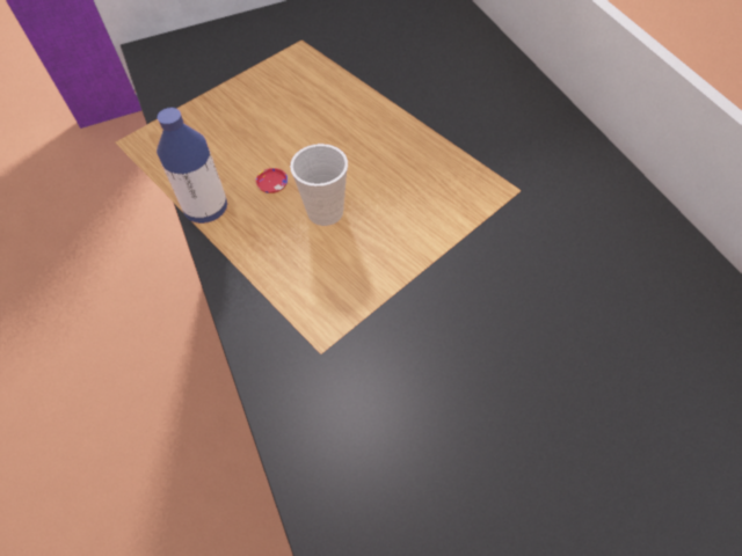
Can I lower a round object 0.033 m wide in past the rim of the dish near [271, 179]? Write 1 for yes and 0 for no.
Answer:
1
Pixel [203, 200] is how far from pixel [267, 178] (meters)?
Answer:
0.124
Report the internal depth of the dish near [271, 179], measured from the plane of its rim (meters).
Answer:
0.008
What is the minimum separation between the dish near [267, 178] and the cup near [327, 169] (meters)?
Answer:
0.051
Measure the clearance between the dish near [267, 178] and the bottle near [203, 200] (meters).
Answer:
0.051
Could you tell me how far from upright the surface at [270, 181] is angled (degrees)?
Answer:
89
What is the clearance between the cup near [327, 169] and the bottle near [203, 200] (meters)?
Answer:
0.115
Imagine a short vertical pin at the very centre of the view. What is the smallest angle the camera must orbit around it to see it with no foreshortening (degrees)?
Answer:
57
